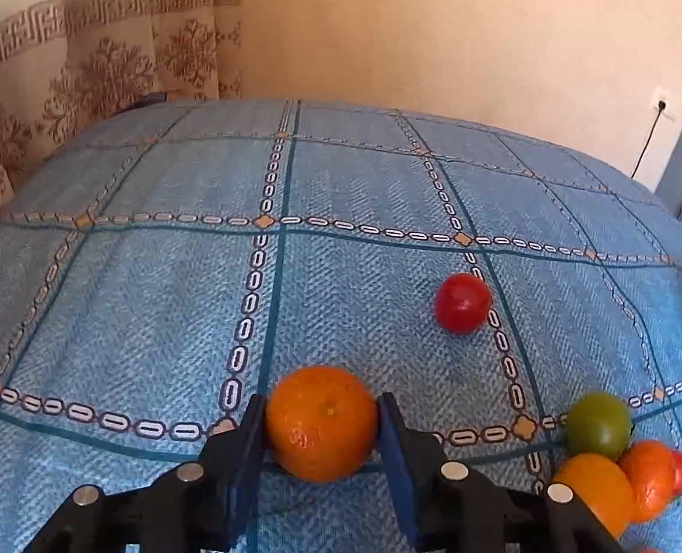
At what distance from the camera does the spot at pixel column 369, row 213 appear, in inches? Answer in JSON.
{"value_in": 9.1}
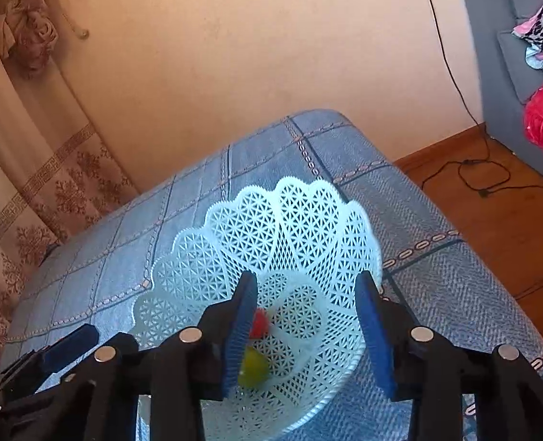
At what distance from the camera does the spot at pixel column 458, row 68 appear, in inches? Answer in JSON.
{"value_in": 40.9}
